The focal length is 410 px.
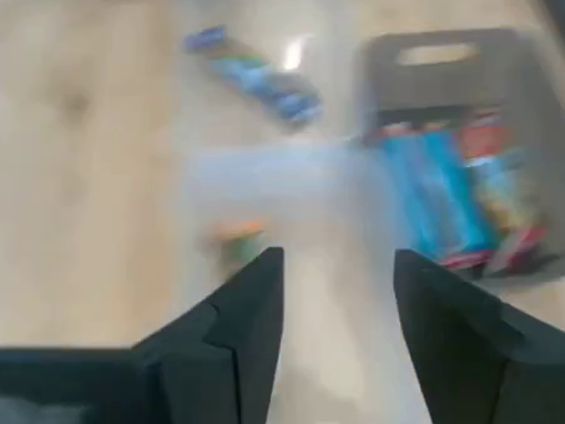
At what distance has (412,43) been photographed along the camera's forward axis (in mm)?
316

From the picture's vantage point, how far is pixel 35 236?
327mm

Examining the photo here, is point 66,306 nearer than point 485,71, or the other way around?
point 66,306

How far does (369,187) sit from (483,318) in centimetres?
27.9

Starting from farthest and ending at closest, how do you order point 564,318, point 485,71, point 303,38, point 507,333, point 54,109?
point 303,38 → point 54,109 → point 485,71 → point 564,318 → point 507,333

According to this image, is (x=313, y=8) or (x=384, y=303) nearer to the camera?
(x=384, y=303)

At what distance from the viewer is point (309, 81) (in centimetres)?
39.8

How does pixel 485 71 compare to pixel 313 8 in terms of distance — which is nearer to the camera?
pixel 485 71

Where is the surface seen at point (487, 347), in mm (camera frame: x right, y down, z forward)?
(32, 21, 61)

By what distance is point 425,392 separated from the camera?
8.5 centimetres

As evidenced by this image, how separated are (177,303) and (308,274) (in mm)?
100

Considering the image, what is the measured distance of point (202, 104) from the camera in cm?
38.6

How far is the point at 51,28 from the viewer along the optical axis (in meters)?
0.436

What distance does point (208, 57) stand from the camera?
0.382 meters

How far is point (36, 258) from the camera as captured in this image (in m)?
0.319

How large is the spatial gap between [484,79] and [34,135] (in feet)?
1.345

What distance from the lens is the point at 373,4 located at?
449 millimetres

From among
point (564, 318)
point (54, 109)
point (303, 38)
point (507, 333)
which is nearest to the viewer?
point (507, 333)

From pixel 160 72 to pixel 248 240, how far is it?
0.696 ft

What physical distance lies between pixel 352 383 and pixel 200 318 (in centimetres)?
23.7

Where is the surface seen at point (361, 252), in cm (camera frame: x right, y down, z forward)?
(6.2, 3.2, 31.6)

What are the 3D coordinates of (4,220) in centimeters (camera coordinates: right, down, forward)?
(-22.5, 0.6, 33.5)

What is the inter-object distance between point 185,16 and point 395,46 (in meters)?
0.248
